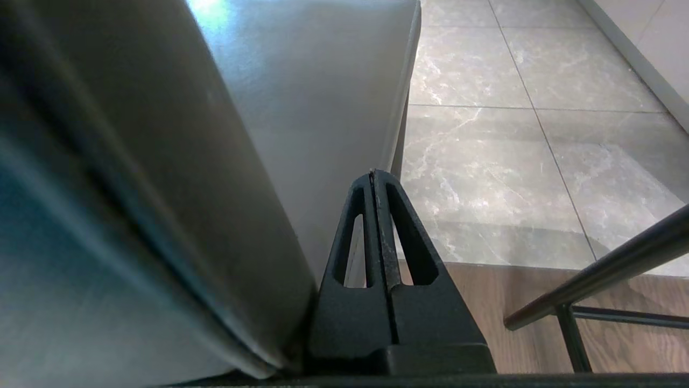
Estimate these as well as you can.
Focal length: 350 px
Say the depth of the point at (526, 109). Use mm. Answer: 1186 mm.
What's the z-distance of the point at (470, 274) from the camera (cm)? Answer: 79 cm.
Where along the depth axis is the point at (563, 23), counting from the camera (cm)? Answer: 156 cm.
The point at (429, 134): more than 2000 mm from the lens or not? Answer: No.
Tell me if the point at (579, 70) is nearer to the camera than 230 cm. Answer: Yes.
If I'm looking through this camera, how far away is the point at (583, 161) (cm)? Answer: 102 cm.
